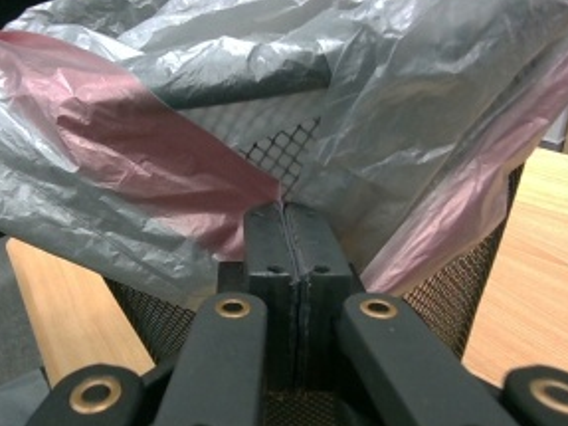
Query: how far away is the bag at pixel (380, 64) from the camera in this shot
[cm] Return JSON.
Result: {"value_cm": 9.7}
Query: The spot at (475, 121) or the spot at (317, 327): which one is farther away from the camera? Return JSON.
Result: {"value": "spot at (475, 121)"}
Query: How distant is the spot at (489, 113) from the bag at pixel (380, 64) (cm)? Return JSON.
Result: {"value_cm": 3.6}
